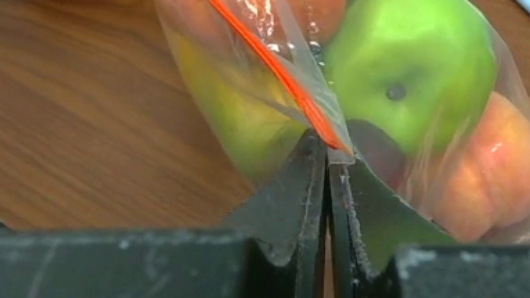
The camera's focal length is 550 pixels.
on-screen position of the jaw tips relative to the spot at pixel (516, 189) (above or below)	Above.
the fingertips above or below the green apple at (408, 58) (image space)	Below.
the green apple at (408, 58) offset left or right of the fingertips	Right: 0.03 m.
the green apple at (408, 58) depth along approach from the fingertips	0.04 m.
